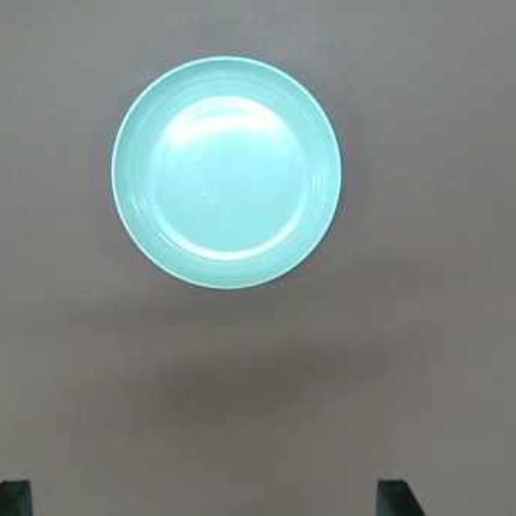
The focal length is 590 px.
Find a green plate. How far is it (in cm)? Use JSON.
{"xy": [227, 171], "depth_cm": 52.0}
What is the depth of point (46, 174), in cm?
52.4
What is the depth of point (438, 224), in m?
0.54
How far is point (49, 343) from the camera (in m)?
0.55
